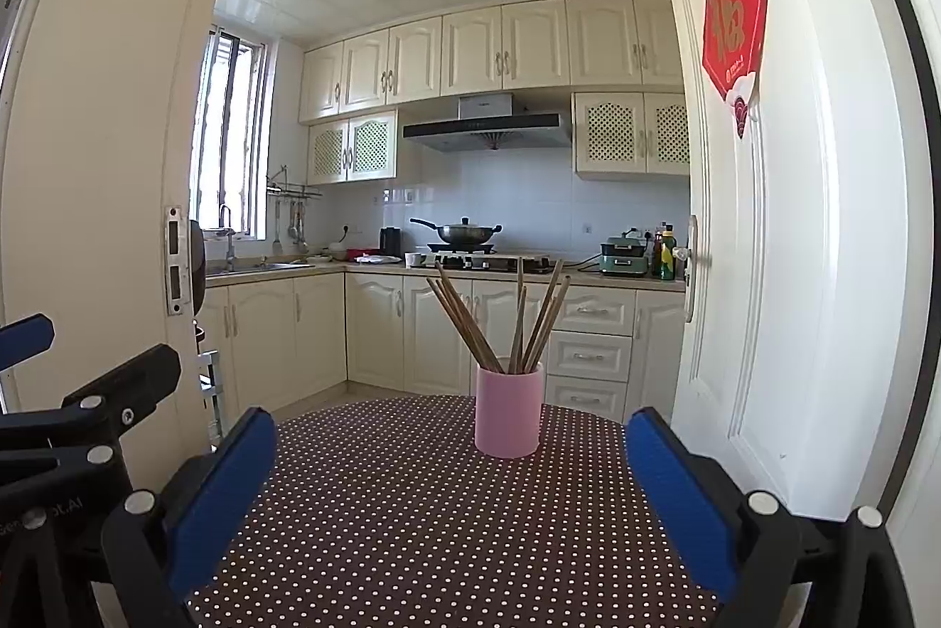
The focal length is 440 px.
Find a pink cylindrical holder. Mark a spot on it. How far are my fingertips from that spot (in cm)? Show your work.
Where the fingertips would meet: at (452, 408), depth ≈ 12.9 cm
Pink cylindrical holder: at (508, 401), depth ≈ 48.1 cm
Forward = object depth - fingertip depth = 48.1 - 12.9 = 35.2 cm
Right of the fingertips ≈ 6.6 cm
Down from the fingertips ≈ 9.2 cm
Total distance = √(forward² + right² + down²) = √(35.2² + 6.6² + 9.2²) = 37.0 cm
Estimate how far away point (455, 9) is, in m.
2.18
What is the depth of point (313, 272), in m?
2.26
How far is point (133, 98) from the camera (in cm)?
38.5
